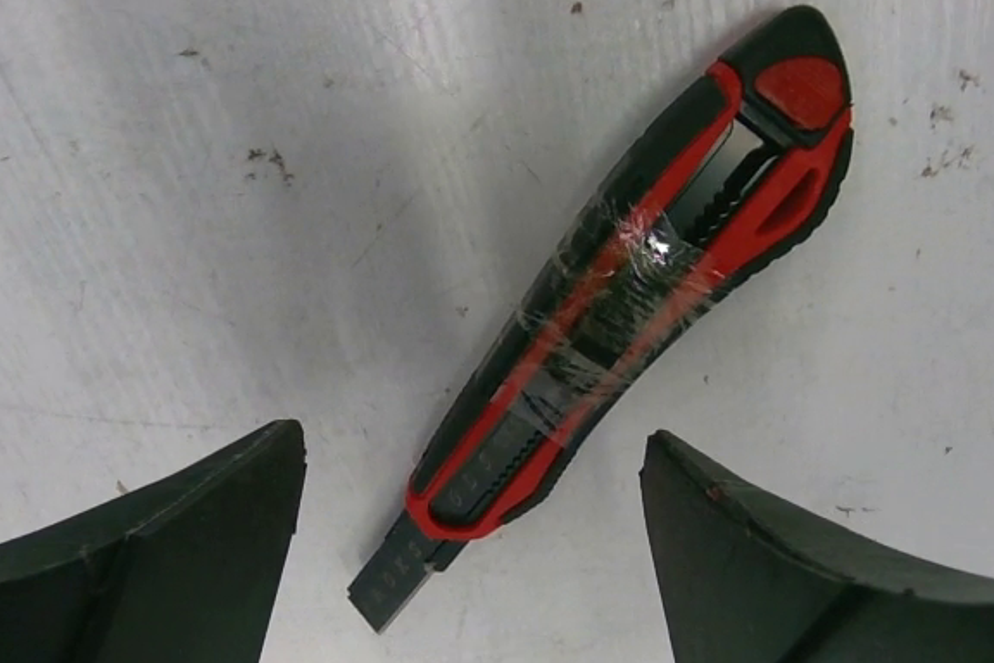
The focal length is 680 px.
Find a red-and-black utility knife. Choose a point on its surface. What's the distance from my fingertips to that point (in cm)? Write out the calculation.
Where the fingertips would meet: at (470, 445), depth ~ 14.9 cm
Red-and-black utility knife: at (732, 176), depth ~ 13.6 cm
Ahead = object depth - fingertip depth = 13.6 - 14.9 = -1.3 cm
Right of the fingertips ~ 5.3 cm
Down from the fingertips ~ -5.5 cm
Distance = sqrt(ahead**2 + right**2 + down**2) = sqrt((-1.3)**2 + 5.3**2 + (-5.5)**2) = 7.7 cm
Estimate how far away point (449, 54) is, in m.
0.142
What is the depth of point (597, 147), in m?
0.150
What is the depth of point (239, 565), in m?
0.113
